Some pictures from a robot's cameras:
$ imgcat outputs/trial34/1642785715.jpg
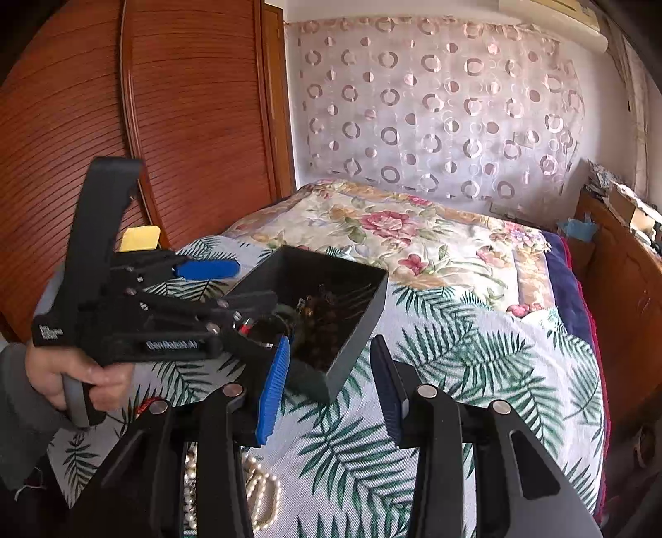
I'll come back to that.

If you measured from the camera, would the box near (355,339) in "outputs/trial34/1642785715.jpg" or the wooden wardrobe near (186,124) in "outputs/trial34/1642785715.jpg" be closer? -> the box
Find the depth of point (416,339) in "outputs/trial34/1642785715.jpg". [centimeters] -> 24 cm
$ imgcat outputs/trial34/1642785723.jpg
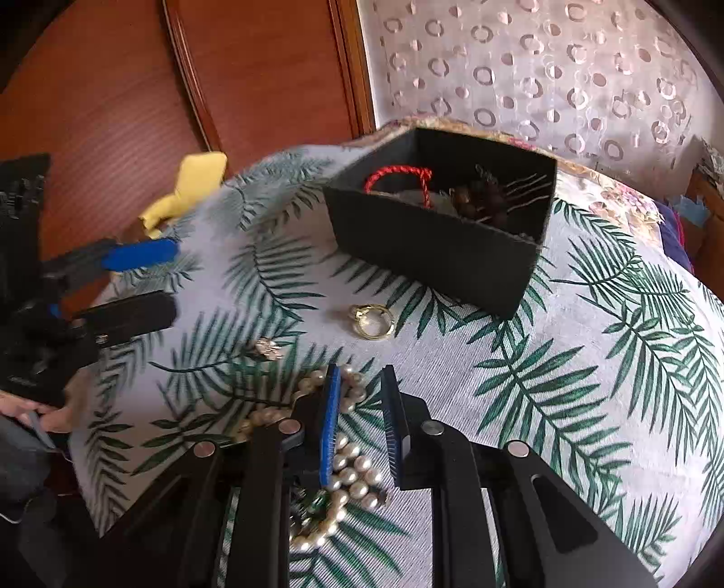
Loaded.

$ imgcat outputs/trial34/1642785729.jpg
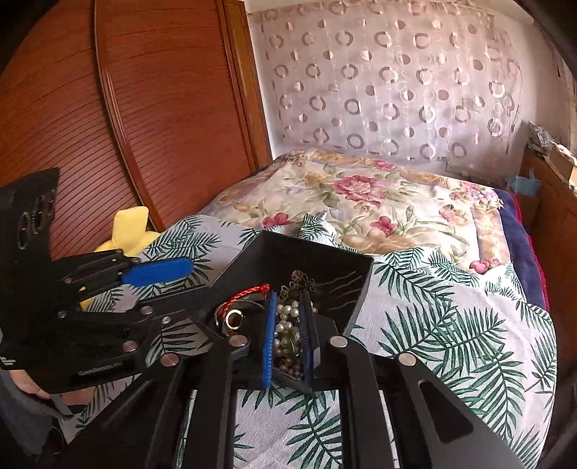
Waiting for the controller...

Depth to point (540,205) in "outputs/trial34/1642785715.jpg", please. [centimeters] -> 137 cm
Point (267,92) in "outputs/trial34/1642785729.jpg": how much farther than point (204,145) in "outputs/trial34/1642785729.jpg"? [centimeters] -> 86 cm
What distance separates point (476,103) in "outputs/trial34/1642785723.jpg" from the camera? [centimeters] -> 142 cm
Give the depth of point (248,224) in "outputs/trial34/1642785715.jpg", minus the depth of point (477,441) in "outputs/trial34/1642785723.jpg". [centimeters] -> 88 cm
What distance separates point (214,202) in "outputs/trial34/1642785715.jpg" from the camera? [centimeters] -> 100 cm
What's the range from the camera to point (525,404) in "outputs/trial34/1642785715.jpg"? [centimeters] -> 16 cm
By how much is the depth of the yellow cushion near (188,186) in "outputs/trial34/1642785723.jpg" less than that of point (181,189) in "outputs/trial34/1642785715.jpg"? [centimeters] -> 36 cm
